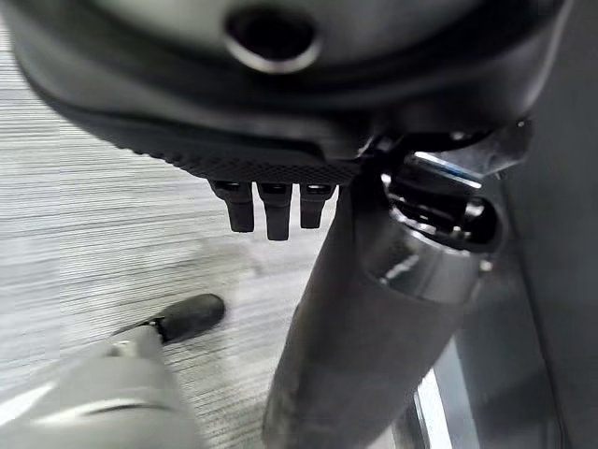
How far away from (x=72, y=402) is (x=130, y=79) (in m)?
0.20

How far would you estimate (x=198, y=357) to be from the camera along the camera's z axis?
53.6 centimetres

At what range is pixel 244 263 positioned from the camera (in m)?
0.58

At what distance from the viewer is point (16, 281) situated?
47.2 cm

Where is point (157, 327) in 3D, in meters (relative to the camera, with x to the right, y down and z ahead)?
(-0.245, 0.146, 0.448)

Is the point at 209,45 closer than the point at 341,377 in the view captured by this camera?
Yes

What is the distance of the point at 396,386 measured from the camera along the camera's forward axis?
0.08 meters

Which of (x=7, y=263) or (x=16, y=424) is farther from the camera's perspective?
(x=7, y=263)

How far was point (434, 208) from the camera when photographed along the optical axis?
70 mm

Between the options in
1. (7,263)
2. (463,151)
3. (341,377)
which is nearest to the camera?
(463,151)

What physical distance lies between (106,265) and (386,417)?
0.58 m

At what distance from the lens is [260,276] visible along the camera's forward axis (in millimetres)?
589

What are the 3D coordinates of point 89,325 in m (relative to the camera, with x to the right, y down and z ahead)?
(-0.390, 0.156, 0.494)

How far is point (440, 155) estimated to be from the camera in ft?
0.21

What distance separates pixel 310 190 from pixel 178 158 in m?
0.06

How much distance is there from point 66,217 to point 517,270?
0.88 meters

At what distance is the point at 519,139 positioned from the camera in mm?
66

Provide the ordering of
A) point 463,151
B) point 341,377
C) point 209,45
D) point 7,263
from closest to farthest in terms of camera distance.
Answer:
point 209,45 → point 463,151 → point 341,377 → point 7,263

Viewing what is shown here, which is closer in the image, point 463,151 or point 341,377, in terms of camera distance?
point 463,151

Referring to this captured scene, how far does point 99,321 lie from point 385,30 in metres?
0.63

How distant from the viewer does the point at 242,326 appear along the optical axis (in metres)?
0.57

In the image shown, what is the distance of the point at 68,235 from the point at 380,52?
64.1 cm

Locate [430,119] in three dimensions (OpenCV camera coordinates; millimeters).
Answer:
(22, -21, 52)
